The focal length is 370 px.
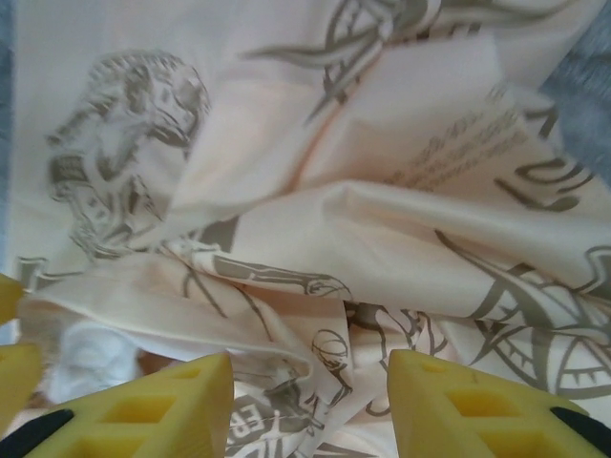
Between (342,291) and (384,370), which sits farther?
(384,370)

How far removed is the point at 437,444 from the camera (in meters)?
0.061

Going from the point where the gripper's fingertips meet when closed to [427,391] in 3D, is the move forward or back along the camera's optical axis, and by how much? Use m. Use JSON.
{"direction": "back", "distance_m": 0.024}

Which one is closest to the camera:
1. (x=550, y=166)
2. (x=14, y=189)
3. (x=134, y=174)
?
(x=550, y=166)

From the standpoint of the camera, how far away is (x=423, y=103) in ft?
0.373

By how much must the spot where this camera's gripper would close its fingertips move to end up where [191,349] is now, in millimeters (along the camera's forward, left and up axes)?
(22, 37, -2)

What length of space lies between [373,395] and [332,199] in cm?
8.4

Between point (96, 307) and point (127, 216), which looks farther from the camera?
point (127, 216)

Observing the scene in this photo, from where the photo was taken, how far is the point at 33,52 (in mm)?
207

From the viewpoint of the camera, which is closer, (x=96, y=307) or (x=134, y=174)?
(x=96, y=307)

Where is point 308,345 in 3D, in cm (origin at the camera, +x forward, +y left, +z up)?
(13.8, -0.1, -4.3)

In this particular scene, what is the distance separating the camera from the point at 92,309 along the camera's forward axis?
0.119 m

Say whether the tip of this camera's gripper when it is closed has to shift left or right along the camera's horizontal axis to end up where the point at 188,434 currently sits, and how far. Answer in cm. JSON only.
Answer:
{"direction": "left", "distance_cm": 2.1}

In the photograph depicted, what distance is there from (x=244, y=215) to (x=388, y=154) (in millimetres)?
52

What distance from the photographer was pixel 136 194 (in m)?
0.182

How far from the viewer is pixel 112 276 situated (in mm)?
128

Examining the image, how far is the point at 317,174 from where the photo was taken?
0.131 meters

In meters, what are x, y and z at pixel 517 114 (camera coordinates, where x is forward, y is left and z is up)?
(0.102, -0.058, 0.032)

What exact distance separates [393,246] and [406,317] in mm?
39

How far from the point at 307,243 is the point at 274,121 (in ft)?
0.165

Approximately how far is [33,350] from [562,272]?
0.551ft

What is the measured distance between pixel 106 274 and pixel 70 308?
15 millimetres

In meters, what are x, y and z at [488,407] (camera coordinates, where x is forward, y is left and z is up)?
(0.072, -0.035, -0.035)

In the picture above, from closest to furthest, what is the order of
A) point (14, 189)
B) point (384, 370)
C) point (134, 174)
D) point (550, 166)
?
1. point (550, 166)
2. point (384, 370)
3. point (134, 174)
4. point (14, 189)

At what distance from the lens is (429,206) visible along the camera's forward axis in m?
0.112

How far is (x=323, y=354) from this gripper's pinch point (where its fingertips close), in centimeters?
4.8

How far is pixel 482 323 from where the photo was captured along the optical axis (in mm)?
124
